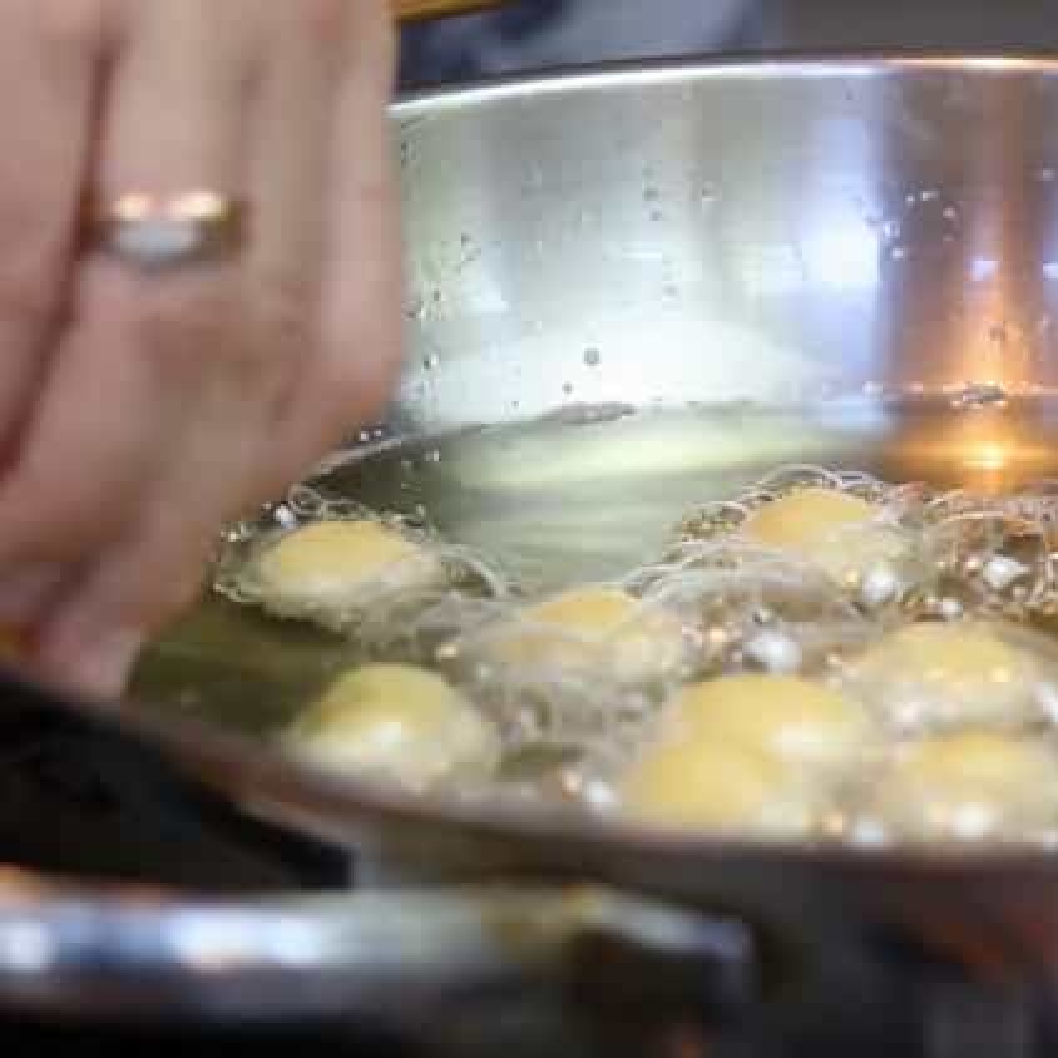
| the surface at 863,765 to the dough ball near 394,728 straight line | 6.8 cm |
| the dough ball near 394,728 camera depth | 51.6 cm |
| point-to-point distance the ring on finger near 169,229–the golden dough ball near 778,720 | 12.8 cm |
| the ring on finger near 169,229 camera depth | 42.5 cm |
